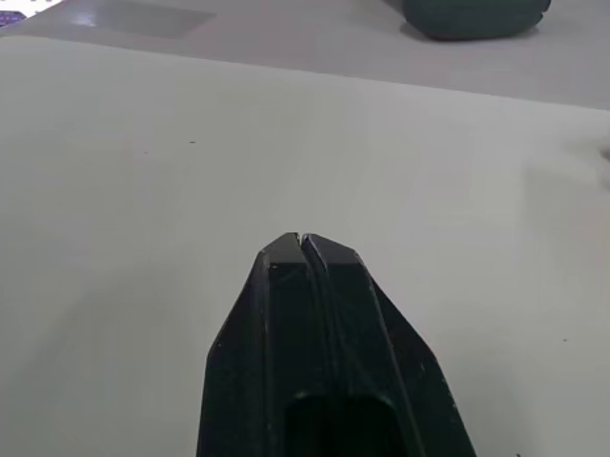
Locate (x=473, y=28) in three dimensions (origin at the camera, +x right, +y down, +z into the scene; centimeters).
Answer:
(9.6, -11.5, 30.1)

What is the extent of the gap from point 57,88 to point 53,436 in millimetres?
183

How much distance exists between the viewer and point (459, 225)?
0.560ft

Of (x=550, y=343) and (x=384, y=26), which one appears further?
(x=384, y=26)

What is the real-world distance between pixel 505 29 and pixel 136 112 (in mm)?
217

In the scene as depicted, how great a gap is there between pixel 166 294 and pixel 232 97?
125mm

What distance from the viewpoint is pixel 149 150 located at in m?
0.194

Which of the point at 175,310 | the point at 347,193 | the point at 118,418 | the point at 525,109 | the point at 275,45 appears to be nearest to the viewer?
the point at 118,418

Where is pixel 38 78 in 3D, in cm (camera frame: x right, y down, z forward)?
(-13.1, -7.4, 24.3)

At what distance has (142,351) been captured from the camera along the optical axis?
121 millimetres

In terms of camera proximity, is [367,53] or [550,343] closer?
[550,343]

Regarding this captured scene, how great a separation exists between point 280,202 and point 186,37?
0.173 metres

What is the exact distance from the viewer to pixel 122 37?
0.292m

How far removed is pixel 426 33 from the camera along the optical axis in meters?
0.307

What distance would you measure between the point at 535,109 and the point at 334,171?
10.9cm

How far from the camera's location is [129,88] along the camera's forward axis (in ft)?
0.781

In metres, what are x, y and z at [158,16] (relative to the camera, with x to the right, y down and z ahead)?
(-0.095, -0.138, 0.325)

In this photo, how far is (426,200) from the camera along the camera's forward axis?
0.592 feet

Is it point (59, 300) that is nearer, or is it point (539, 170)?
point (59, 300)

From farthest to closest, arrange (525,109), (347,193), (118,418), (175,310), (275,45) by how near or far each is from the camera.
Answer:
1. (275,45)
2. (525,109)
3. (347,193)
4. (175,310)
5. (118,418)

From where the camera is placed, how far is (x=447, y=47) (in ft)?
0.980

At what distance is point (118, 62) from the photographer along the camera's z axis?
0.262m

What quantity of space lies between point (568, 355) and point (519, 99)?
15.1cm
